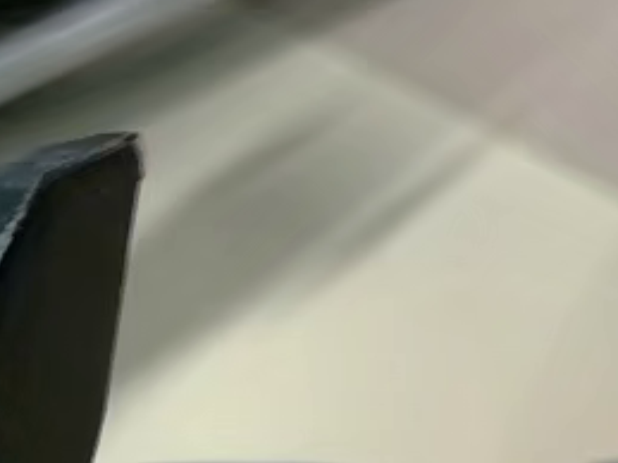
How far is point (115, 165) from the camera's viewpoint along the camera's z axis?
0.096 meters

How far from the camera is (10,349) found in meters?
0.069

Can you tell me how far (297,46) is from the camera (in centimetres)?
46.8

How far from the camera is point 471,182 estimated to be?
0.375 metres

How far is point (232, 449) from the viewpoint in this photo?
325mm

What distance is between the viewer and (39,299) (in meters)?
0.074

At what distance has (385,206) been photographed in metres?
0.382

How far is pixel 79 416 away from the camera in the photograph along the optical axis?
0.082m
